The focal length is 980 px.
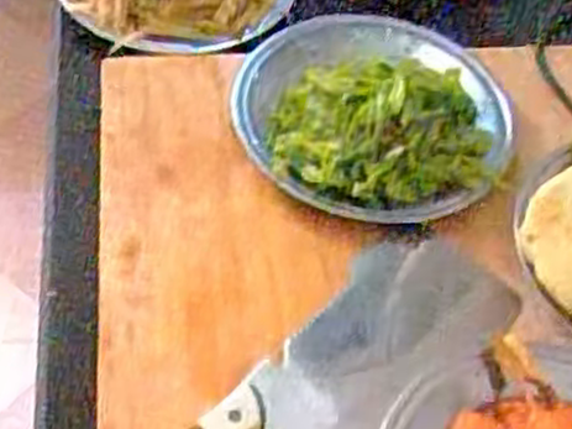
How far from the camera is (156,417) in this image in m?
0.577

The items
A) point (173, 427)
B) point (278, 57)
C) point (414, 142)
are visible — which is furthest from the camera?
point (278, 57)

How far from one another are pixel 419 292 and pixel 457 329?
3.5 cm

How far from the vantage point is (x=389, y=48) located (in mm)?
765

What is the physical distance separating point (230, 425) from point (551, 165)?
0.309 meters

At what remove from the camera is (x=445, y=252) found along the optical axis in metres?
0.658

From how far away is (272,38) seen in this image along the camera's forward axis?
787 mm

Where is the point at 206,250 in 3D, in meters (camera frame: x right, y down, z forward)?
(-0.053, 0.024, 0.657)

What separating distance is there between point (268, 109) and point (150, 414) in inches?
9.91

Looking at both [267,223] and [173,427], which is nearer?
[173,427]

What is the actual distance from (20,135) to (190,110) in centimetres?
14.2

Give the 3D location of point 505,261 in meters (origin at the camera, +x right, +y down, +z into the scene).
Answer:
(0.146, 0.031, 0.654)

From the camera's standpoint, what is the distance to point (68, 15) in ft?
2.648

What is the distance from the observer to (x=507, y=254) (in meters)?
0.657

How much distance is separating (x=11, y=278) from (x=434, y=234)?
34.2 centimetres

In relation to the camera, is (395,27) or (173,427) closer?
(173,427)

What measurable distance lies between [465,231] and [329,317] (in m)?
0.115

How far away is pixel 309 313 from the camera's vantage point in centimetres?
63.4

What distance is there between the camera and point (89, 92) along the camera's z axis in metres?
0.776

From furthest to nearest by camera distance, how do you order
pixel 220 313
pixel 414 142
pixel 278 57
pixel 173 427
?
pixel 278 57, pixel 414 142, pixel 220 313, pixel 173 427

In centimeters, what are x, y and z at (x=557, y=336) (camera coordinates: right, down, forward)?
(17.2, 7.7, 62.4)

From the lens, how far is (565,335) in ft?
2.050

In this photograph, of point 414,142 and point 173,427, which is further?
point 414,142
